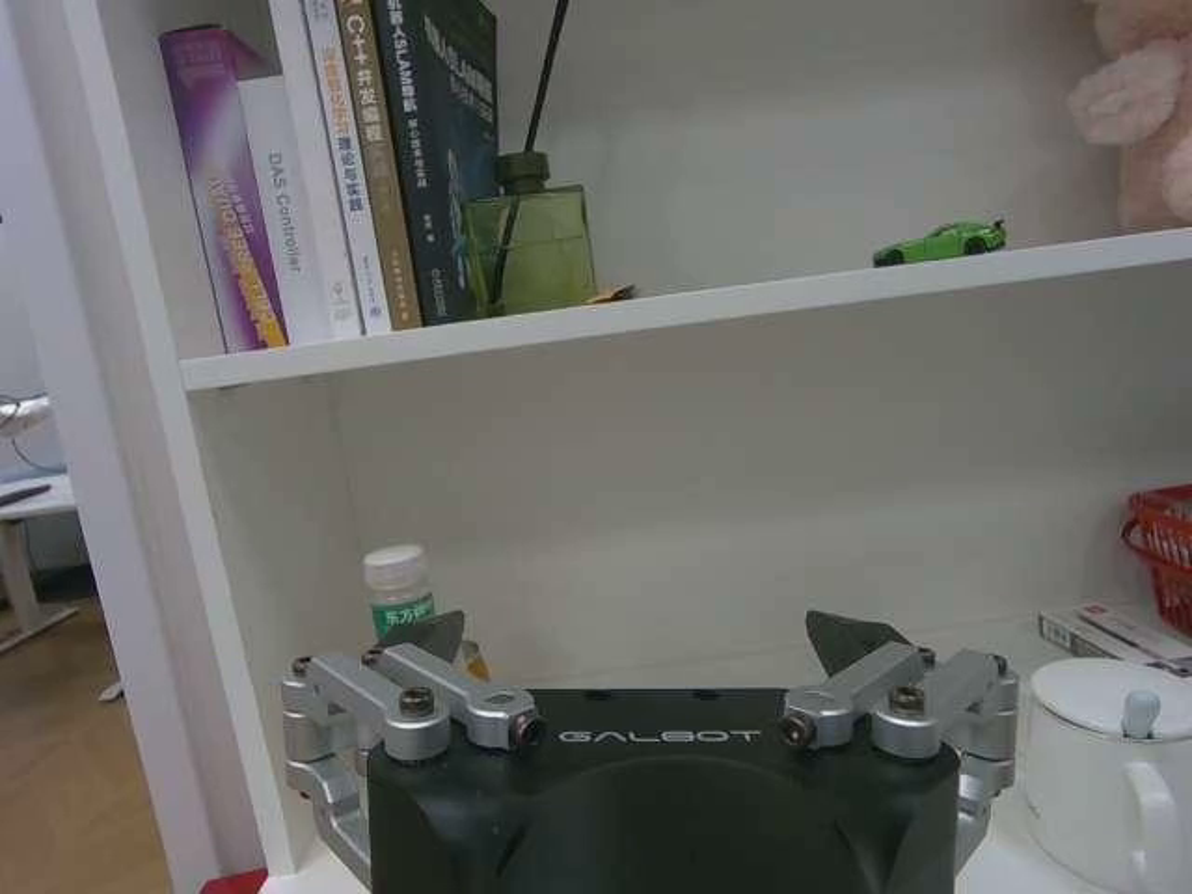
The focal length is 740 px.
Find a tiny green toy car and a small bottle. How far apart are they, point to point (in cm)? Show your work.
Tiny green toy car: pixel (954, 241), depth ≈ 47.3 cm
Small bottle: pixel (395, 568), depth ≈ 47.4 cm
Gap across the image ≈ 42.0 cm
Depth gap = 47.4 - 47.3 = 0.1 cm
Distance = sqrt(gap across the image^2 + depth gap^2) = sqrt(42.0^2 + 0.1^2) = 42.0 cm
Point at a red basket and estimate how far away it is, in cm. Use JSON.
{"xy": [1157, 531], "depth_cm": 62.6}
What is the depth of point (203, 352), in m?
0.460
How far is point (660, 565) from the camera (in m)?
0.704
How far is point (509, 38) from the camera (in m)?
0.622
